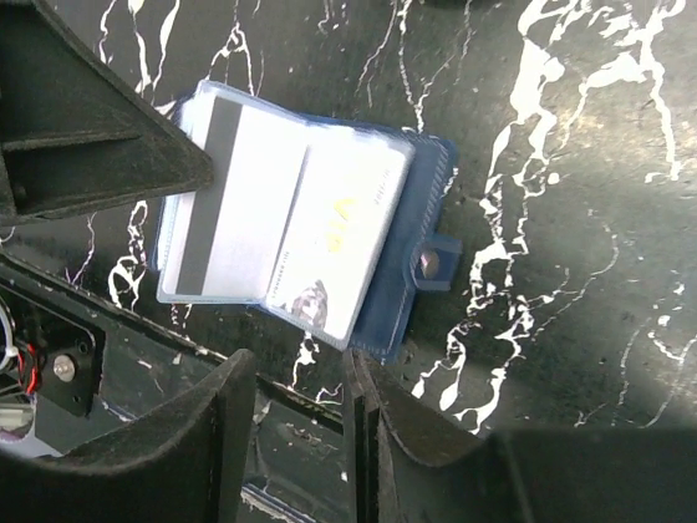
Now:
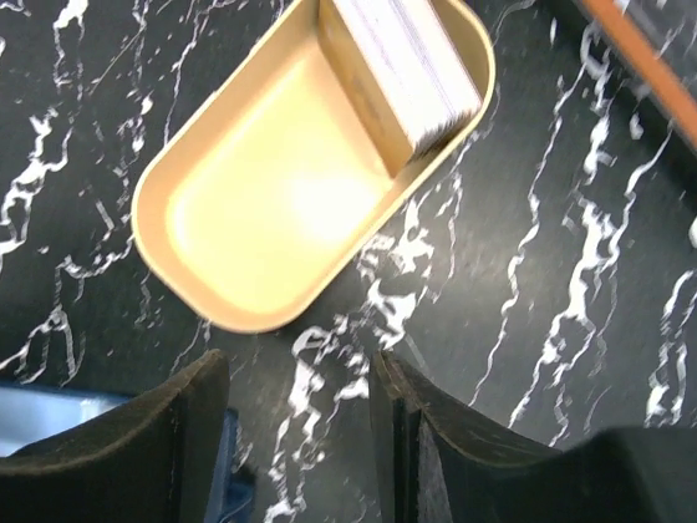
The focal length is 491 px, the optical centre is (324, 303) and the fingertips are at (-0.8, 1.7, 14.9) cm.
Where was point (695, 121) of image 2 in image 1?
out of view
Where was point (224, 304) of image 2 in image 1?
out of view
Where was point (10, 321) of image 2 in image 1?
[192, 52]
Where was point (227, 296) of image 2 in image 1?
out of view
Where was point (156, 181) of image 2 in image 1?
out of view
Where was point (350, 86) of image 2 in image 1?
out of view
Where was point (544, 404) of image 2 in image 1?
out of view
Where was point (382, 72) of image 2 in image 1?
out of view
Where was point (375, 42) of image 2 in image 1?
out of view
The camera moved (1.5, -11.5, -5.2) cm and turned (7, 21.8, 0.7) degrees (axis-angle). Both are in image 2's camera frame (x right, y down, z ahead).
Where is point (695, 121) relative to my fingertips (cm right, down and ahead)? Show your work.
Same point in image 1: out of view, so can't triangulate
Depth by eye ≈ 23.8 cm
Right of the camera ≈ 18.2 cm
Down from the camera ≈ -9.0 cm
Offset = (right, down, depth) - fingertips = (18.2, -9.0, 23.8) - (-0.8, 1.7, 14.9) = (19.0, -10.7, 8.9) cm
Between the fingers? no
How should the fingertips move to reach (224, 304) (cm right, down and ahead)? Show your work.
Same point in image 1: out of view, so can't triangulate
Depth by eye ≈ 26.8 cm
Right of the camera = (x - centre x) * depth / focal length = (224 - 324) * 26.8 / 491 = -5.5 cm
Down from the camera = (y - centre y) * depth / focal length = (304 - 303) * 26.8 / 491 = 0.1 cm
Offset = (right, down, depth) - fingertips = (-5.5, 0.1, 26.8) - (-0.8, 1.7, 14.9) = (-4.7, -1.6, 11.9) cm
Between the fingers? no
